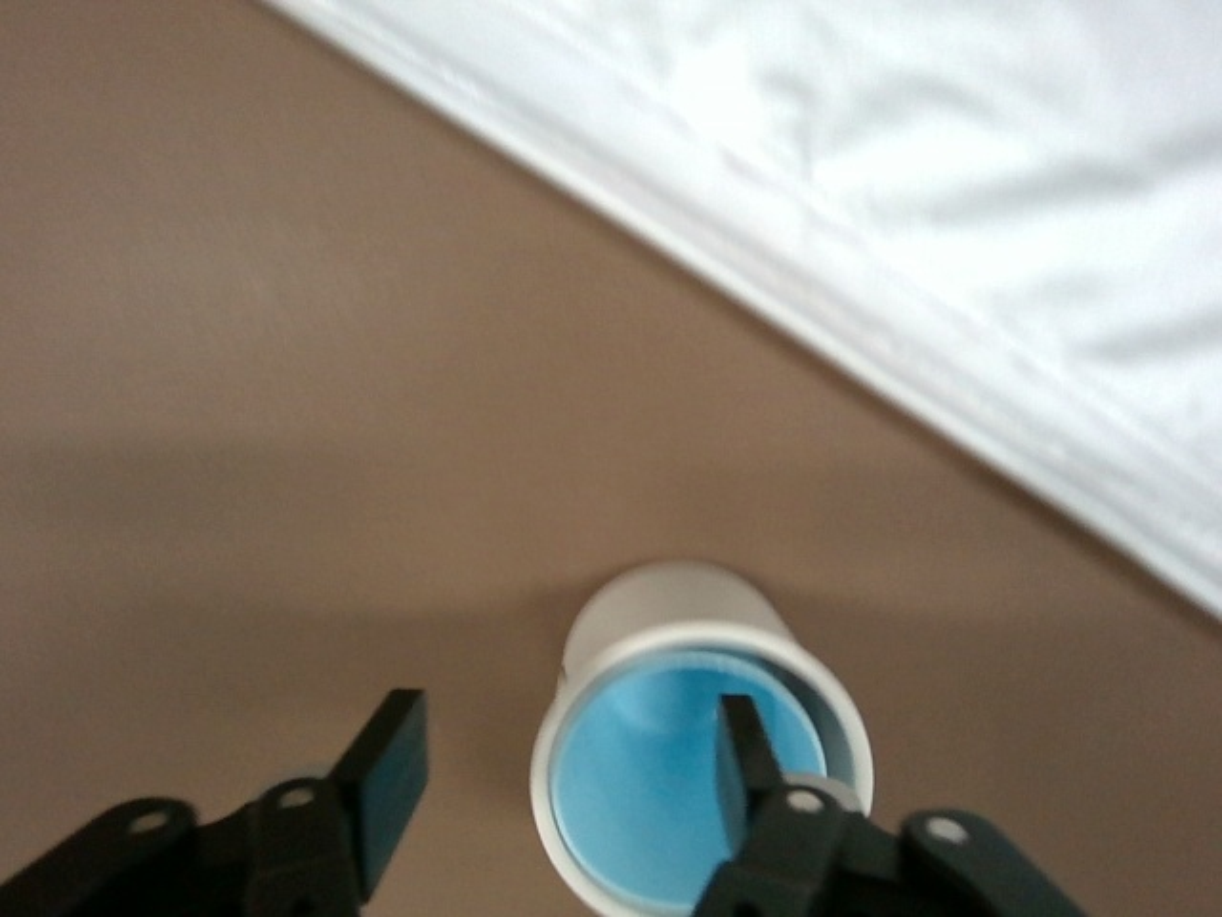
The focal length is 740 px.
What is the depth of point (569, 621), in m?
0.28
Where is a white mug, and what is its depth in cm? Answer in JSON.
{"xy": [673, 623], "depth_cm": 19.9}
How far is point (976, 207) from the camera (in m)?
0.26
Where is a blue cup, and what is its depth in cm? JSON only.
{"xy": [661, 782], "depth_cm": 25.0}
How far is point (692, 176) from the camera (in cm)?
26.0
